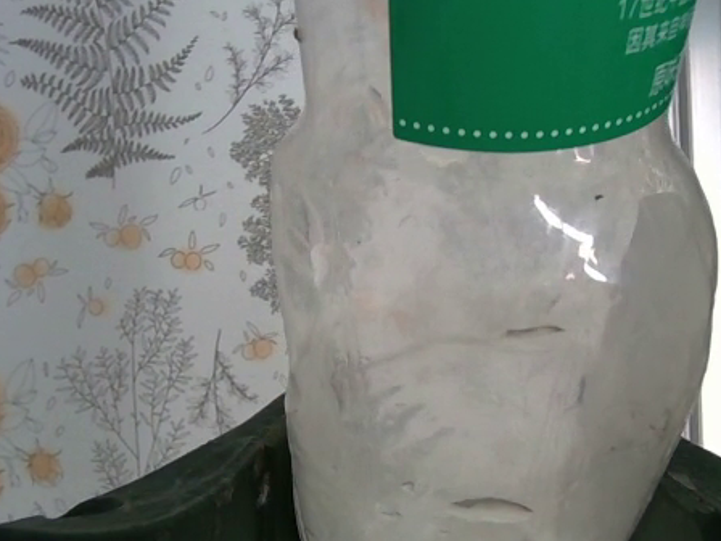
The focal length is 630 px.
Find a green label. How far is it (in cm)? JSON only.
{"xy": [539, 34], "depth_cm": 5.0}
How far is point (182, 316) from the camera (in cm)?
34.3
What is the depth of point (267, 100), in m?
0.349
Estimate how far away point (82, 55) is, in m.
0.347
